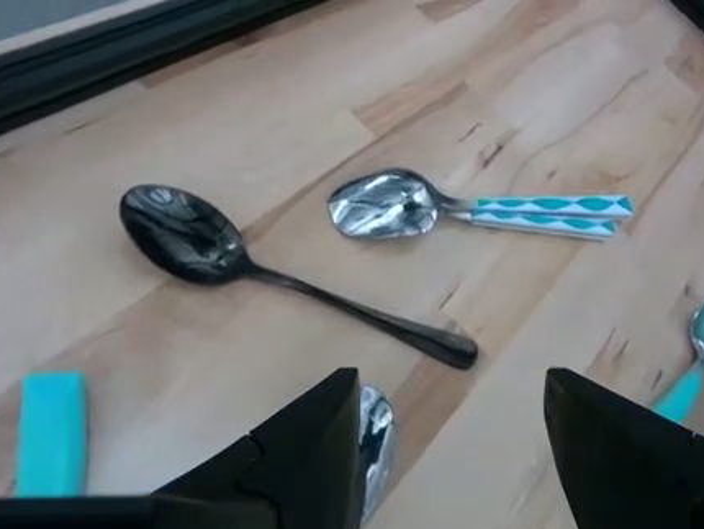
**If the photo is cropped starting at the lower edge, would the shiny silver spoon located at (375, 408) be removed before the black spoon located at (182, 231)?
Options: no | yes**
yes

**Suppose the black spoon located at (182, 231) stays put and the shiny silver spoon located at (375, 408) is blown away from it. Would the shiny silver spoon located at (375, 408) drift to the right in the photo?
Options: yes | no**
yes

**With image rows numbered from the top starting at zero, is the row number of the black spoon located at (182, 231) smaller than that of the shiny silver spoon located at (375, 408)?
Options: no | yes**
yes

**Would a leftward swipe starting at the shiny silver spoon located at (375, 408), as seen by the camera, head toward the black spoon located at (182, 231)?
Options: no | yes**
yes

